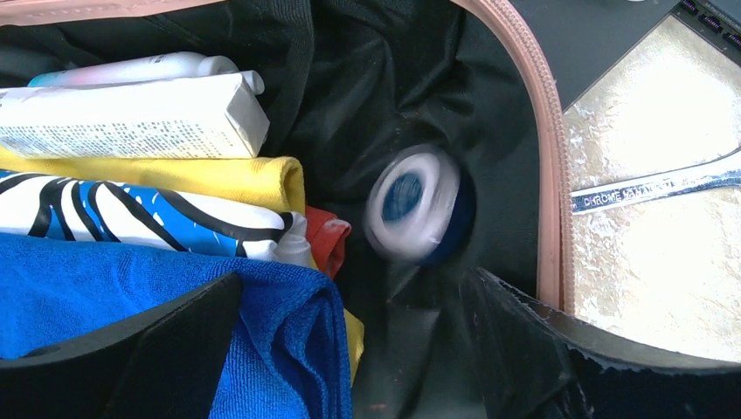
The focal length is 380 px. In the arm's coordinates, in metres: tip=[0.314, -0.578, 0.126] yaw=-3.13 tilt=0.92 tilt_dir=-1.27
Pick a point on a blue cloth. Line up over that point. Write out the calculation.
Blue cloth: at (75, 285)
Going straight down, the gripper lands at: (408, 256)
Error right in the picture ~ -0.144 m
Error up in the picture ~ -0.012 m
Picture right, in the arm's axes = (cos(yaw), sin(yaw)) = (cos(-3.13), sin(-3.13)) = (-1.000, -0.012)
Picture up, in the arm's axes = (-sin(yaw), cos(yaw)) = (0.012, -1.000)
Move = error right * picture right + error up * picture up = -0.144 * (-1.000, -0.012) + (-0.012) * (0.012, -1.000) = (0.144, 0.014) m
Target = tip + move = (0.314, -0.578) + (0.144, 0.014) = (0.458, -0.564) m
Distance to move = sqrt(0.144**2 + 0.014**2) = 0.145 m
Lined up before the move (within 0.02 m)? 0.145 >= 0.02, so no
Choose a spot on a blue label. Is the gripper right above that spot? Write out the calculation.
Blue label: at (405, 191)
Going straight down, the gripper lands at: (408, 256)
Error right in the picture ~ -0.002 m
Error up in the picture ~ 0.038 m
Picture right, in the arm's axes = (cos(yaw), sin(yaw)) = (cos(-3.13), sin(-3.13)) = (-1.000, -0.012)
Picture up, in the arm's axes = (-sin(yaw), cos(yaw)) = (0.012, -1.000)
Move = error right * picture right + error up * picture up = -0.002 * (-1.000, -0.012) + 0.038 * (0.012, -1.000) = (0.002, -0.038) m
Target = tip + move = (0.314, -0.578) + (0.002, -0.038) = (0.316, -0.616) m
Distance to move = sqrt(0.002**2 + (-0.038)**2) = 0.038 m
Lined up (within 0.02 m)? 0.038 >= 0.02, so no
